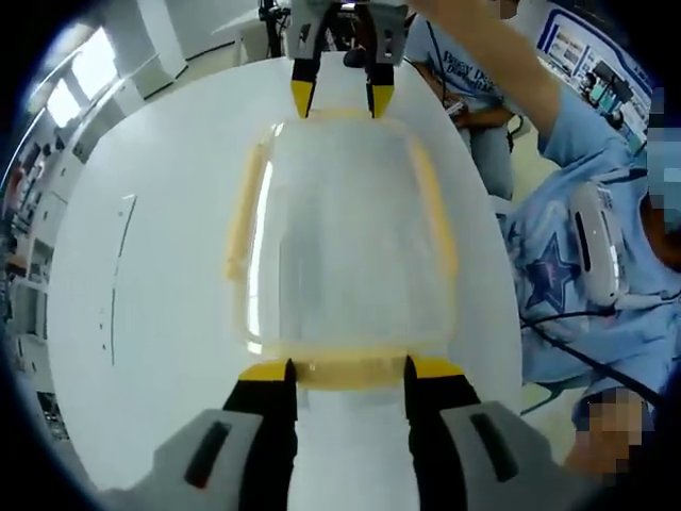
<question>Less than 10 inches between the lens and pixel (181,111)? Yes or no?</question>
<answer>no</answer>
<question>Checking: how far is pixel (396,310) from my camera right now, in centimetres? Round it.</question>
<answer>approximately 18 centimetres</answer>
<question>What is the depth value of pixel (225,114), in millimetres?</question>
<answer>approximately 321 millimetres</answer>
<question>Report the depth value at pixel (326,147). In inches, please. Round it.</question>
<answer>approximately 8 inches</answer>
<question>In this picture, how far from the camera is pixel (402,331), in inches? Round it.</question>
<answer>approximately 7 inches</answer>
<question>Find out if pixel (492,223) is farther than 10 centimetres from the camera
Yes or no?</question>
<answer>yes</answer>
